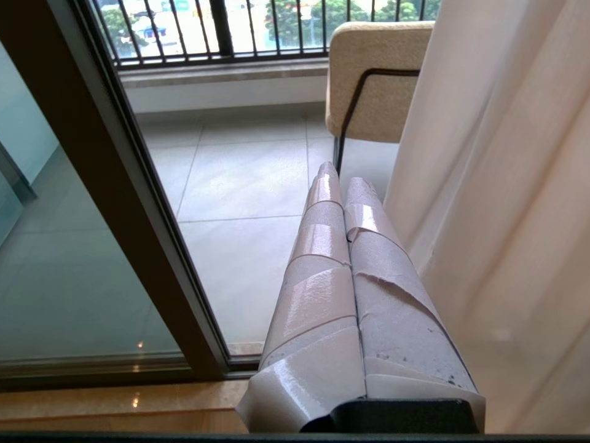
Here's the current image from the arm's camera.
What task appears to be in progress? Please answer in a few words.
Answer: Possibly moving toward the balcony; no object is being handled
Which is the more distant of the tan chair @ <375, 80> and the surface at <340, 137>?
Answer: the surface at <340, 137>
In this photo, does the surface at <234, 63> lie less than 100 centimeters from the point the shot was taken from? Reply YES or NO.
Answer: NO
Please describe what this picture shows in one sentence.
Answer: A gripper with two tape-wrapped fingers points through a sliding glass doorway toward a tiled balcony with a tan chair and a dark railing, while a pale curtain hangs on the right.
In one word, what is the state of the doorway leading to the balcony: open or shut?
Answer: Open
